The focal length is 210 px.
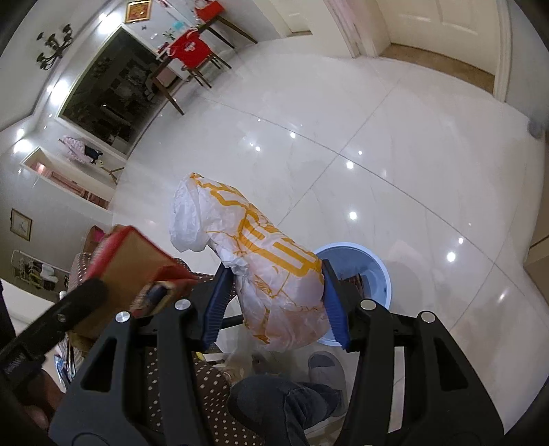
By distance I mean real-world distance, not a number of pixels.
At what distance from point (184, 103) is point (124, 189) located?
5.768ft

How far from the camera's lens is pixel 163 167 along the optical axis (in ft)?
6.817

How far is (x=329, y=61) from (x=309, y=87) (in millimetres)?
344

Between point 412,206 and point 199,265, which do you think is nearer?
point 412,206

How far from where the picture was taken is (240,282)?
0.364 ft

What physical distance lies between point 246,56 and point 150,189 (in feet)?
6.840

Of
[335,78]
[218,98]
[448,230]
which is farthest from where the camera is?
[218,98]

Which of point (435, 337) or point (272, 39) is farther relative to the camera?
point (272, 39)

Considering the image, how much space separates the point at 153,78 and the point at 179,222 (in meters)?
3.030

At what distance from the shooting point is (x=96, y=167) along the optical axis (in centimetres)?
319.3

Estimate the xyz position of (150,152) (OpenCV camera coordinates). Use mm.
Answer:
(-1841, -901, 2683)

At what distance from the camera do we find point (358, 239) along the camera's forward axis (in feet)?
2.445

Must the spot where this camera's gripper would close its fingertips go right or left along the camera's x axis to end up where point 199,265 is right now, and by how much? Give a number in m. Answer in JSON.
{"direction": "left", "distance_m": 0.438}

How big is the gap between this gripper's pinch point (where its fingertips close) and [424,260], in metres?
0.691

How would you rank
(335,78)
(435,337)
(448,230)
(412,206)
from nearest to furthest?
(435,337)
(448,230)
(412,206)
(335,78)

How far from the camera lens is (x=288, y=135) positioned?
1.164m

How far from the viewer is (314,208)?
0.898 m

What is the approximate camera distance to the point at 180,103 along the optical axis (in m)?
2.834

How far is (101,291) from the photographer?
101mm

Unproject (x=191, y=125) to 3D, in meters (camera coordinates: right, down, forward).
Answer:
(-0.922, -0.978, 2.091)

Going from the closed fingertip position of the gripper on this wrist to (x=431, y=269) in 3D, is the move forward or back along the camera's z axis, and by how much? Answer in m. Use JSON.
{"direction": "forward", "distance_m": 0.425}

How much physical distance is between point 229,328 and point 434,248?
925mm

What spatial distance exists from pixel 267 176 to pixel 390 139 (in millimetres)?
649

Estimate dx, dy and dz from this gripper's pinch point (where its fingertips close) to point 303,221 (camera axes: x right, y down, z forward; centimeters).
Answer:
(12.3, -0.3, 77.4)

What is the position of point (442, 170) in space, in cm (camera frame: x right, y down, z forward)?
(66.1, -16.9, 63.1)

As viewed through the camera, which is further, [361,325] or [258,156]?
[258,156]

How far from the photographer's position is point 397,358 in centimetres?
49.6
